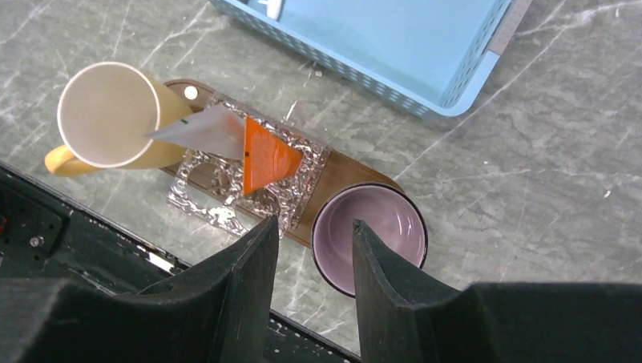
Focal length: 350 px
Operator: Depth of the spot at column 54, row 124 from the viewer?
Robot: Approx. 405 mm
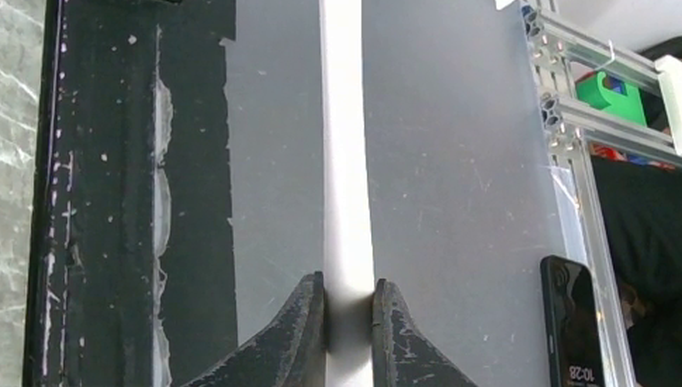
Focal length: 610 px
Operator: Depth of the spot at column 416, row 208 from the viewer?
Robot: Approx. 542 mm
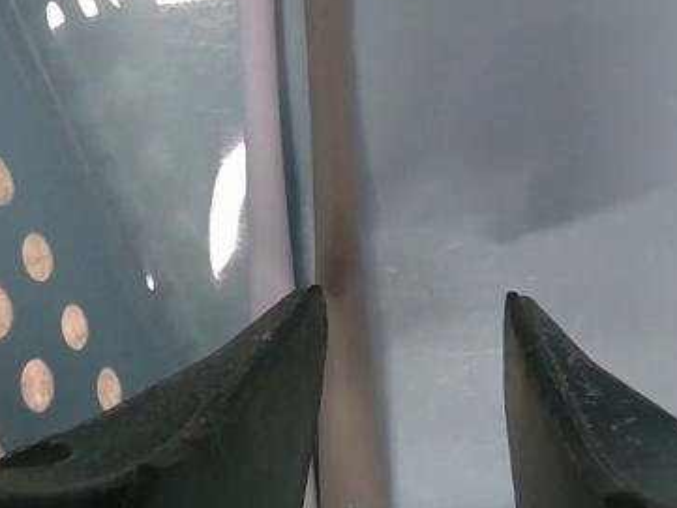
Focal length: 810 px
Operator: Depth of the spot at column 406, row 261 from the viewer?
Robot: Approx. 165 mm
